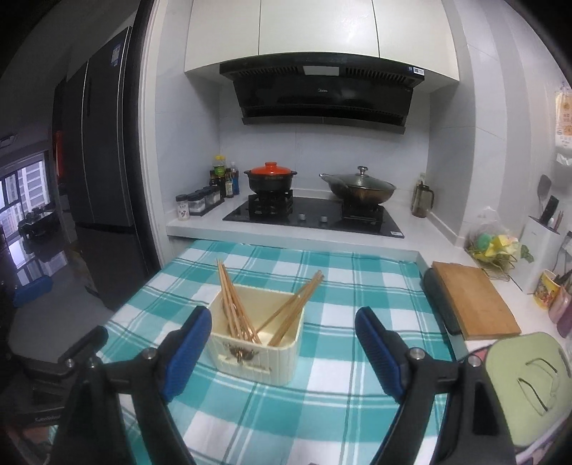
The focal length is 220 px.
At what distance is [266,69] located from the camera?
719mm

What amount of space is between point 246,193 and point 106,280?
115.5cm

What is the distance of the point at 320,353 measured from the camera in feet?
1.326

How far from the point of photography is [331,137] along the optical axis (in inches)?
42.47

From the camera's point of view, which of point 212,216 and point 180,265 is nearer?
point 180,265

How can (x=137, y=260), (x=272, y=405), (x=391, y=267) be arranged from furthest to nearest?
(x=137, y=260), (x=391, y=267), (x=272, y=405)

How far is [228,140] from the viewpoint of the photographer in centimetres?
120.2

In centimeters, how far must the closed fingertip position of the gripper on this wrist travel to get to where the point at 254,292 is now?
28.3

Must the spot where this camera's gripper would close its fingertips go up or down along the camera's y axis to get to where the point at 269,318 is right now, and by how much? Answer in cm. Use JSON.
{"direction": "down", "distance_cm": 9.1}

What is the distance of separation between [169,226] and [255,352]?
765mm

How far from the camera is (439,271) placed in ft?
1.682

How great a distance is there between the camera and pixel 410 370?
2.53 inches

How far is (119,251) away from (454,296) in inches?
55.67

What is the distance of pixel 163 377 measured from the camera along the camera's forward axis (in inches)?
2.42

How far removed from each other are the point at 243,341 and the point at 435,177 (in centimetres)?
116.5

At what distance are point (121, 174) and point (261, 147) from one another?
787mm

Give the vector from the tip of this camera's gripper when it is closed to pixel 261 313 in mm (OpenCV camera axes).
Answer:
(-42, 91, 285)

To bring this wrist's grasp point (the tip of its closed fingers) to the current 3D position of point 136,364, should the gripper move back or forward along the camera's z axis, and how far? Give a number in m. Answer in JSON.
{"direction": "back", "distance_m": 0.066}

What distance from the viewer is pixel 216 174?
1146mm

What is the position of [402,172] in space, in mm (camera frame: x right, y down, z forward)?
(682, -424, 1059)

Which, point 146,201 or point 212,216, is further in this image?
point 212,216

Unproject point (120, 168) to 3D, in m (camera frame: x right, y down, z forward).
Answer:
(-0.714, -0.349, 0.729)

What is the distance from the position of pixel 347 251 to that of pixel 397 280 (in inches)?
7.98

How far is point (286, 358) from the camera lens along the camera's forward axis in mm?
297

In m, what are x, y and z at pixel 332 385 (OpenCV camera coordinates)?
(0.091, 0.251, 0.335)

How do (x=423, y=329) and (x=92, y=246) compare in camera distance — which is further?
(x=92, y=246)

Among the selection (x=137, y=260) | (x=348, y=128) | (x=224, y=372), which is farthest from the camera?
(x=348, y=128)
